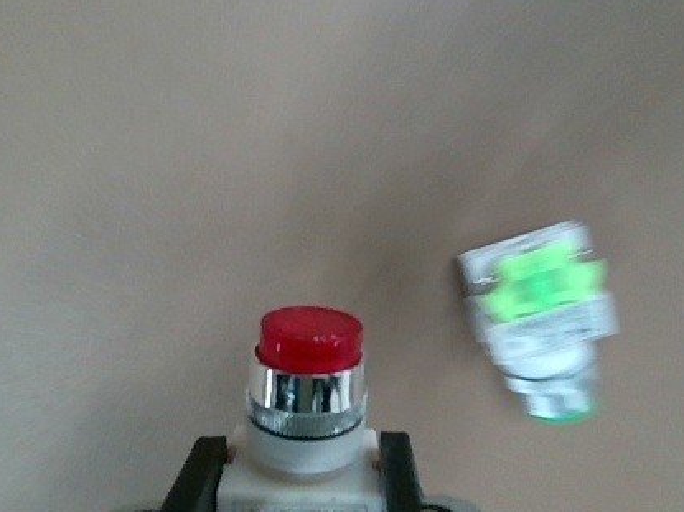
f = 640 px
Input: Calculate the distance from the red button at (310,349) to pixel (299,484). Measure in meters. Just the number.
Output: 0.03
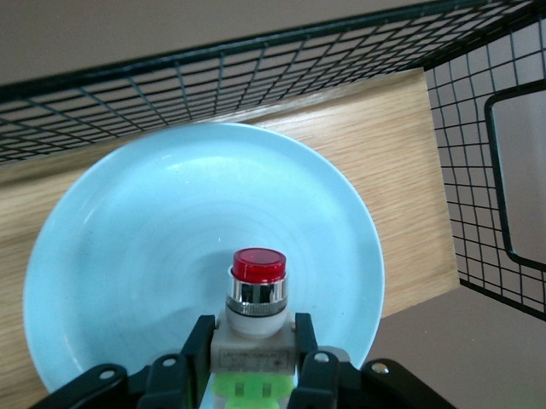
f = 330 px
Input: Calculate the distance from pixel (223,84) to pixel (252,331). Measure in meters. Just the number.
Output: 0.11
